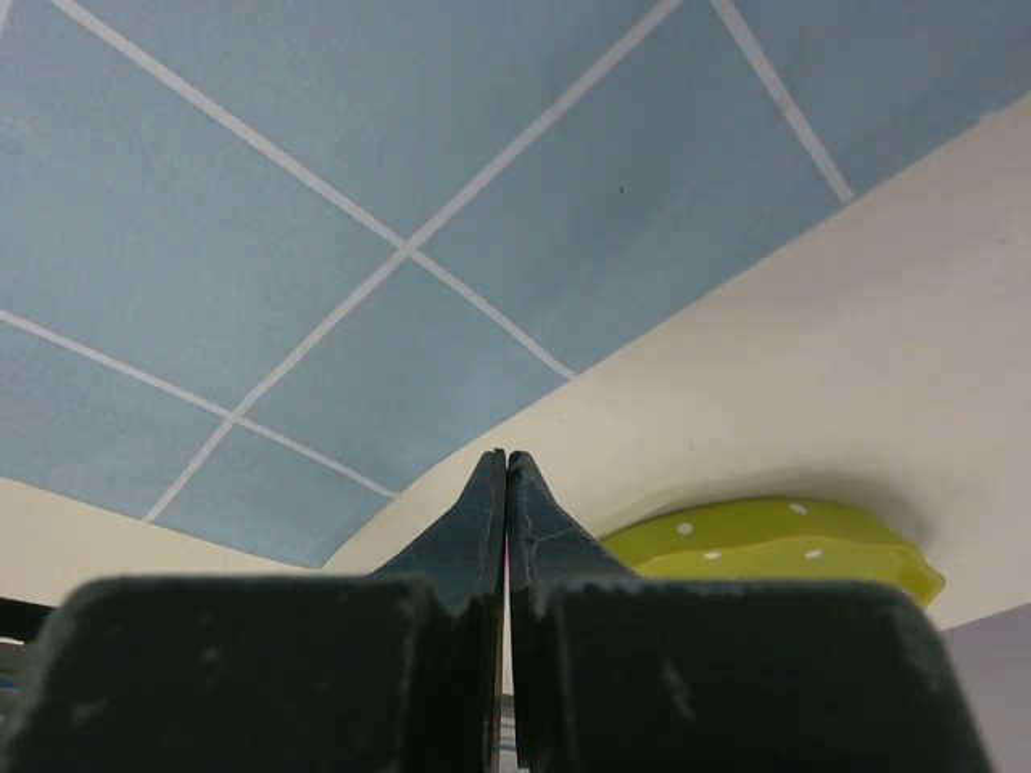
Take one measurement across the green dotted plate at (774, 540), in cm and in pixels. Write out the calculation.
Actual span ≈ 12.2 cm
Edges: (627, 526), (925, 560)
Apparent span = √((925 - 627)² + (560 - 526)²) = 300 px
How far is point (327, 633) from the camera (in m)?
0.03
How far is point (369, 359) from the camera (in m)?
0.18
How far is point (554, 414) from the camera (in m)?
0.20
